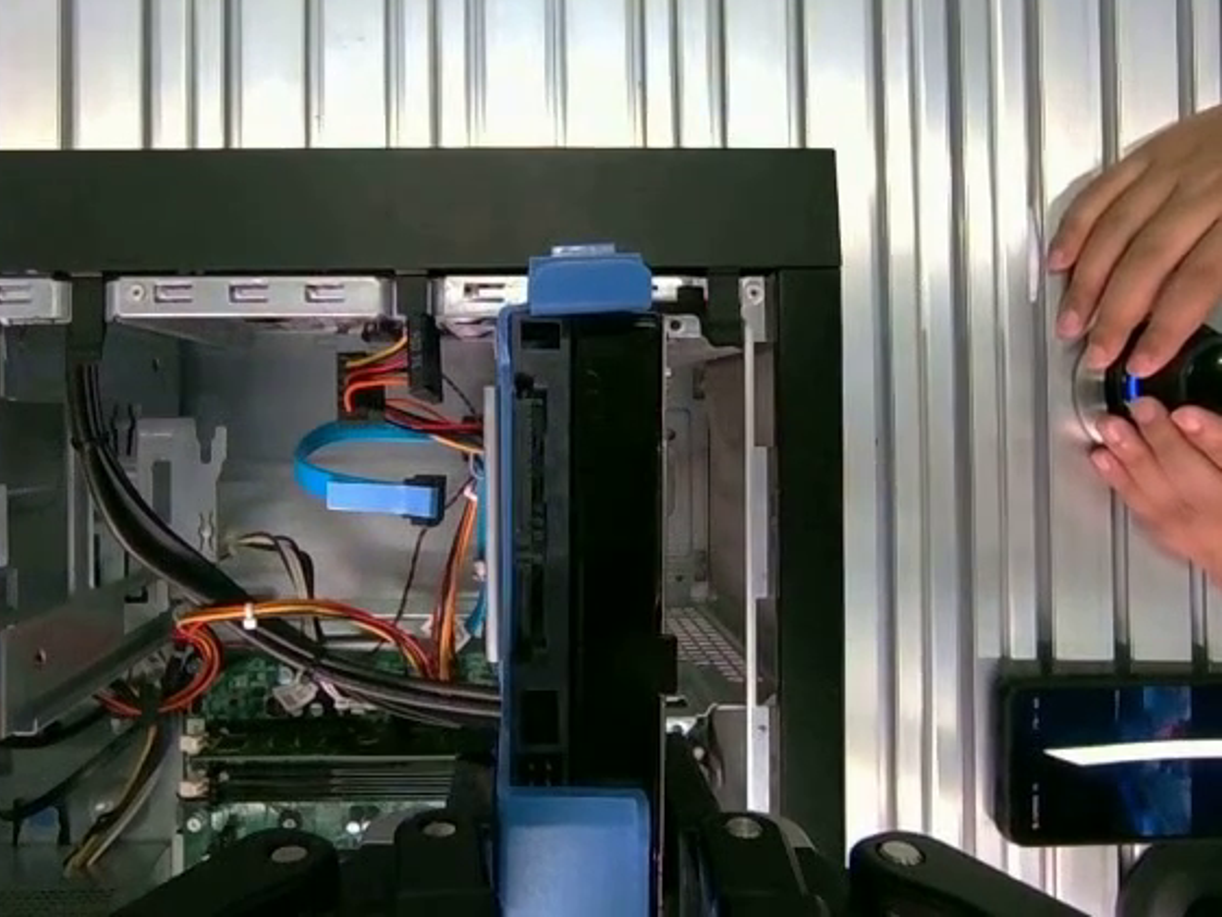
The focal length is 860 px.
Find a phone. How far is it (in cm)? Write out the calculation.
Location: (1107, 759)
Edge pixels: (1107, 675), (1110, 841)
Size in pixels = sqrt((1110 - 1107)^2 + (841 - 675)^2) = 166 px
Actual size: about 7.9 cm
Depth = focal length * actual size / size in pixels = 860 * 7.9 / 166 = 40.9 cm
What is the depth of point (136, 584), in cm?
35.2
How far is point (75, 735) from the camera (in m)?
0.405
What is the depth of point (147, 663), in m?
0.380
